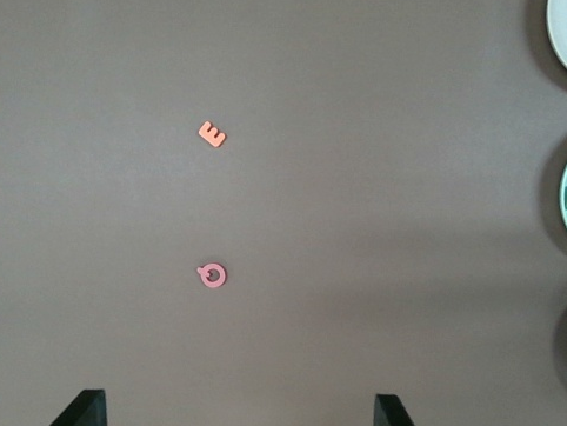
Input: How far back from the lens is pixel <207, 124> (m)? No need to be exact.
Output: 0.59
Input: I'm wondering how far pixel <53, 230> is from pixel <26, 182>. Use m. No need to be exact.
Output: 0.07
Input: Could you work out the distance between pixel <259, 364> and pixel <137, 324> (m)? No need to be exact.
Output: 0.18
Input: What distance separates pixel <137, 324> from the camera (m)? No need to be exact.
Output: 0.61
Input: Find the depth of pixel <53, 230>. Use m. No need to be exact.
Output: 0.60
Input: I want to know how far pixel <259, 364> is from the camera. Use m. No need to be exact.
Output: 0.61
